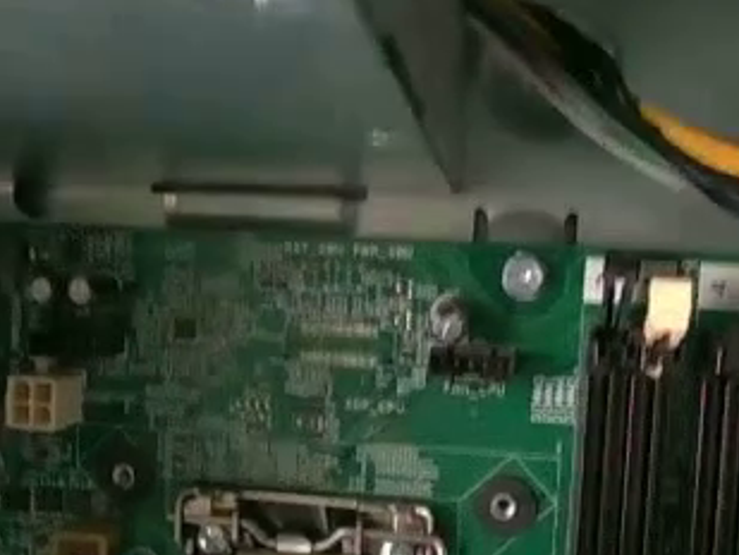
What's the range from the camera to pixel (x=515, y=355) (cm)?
Approximately 16.6 centimetres

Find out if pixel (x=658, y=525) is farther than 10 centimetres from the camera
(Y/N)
Y

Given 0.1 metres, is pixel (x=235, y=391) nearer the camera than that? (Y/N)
N

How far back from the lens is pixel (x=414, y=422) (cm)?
Approximately 17.4 centimetres

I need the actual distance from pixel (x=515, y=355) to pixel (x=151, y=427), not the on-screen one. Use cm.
Approximately 7.1 centimetres

